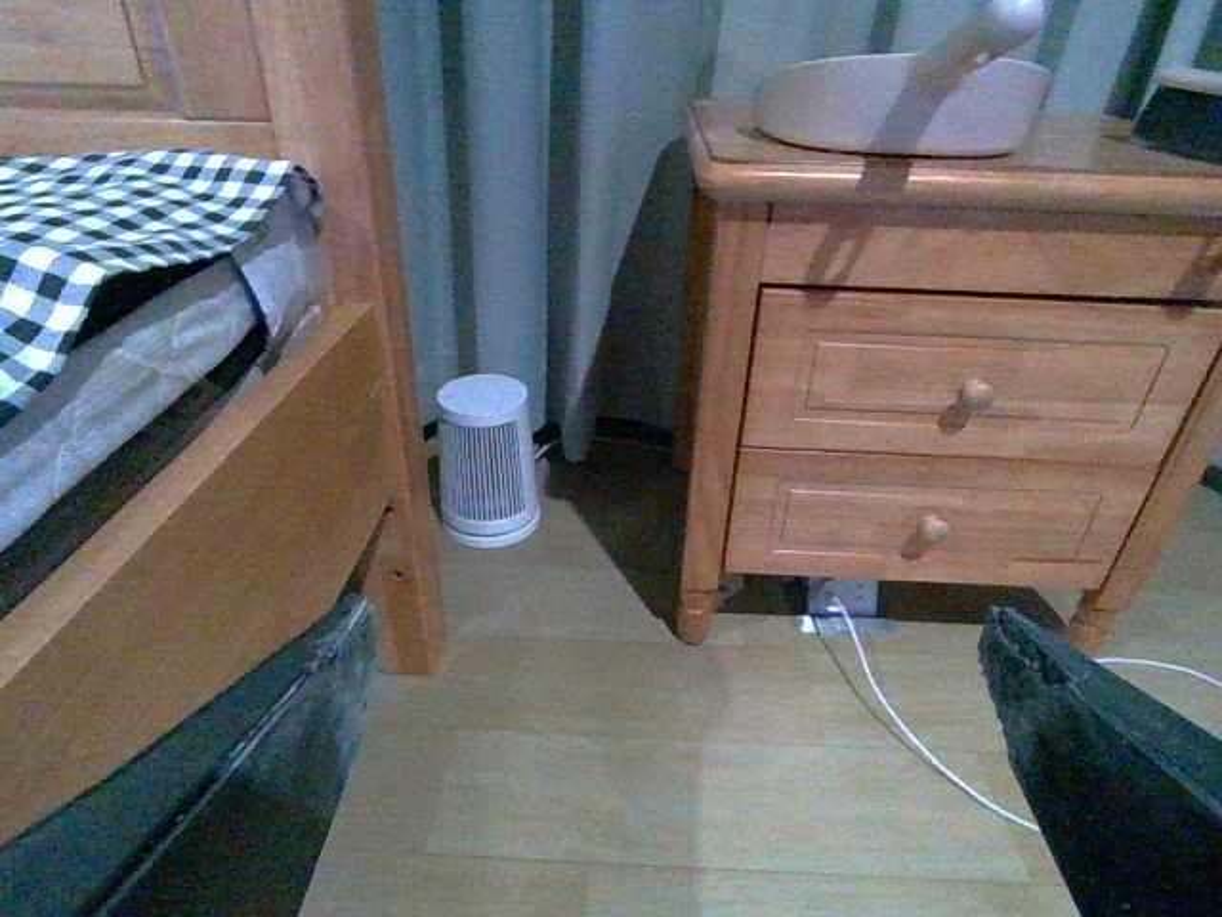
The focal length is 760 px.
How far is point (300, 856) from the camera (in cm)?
8.6
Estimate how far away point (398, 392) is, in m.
0.63
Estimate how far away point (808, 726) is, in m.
0.76
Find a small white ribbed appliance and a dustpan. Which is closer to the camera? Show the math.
Small white ribbed appliance: pixel (485, 461), depth ≈ 94.5 cm
Dustpan: pixel (902, 94), depth ≈ 55.7 cm
Compare the depths: 55.7 < 94.5
Closer to the camera: dustpan
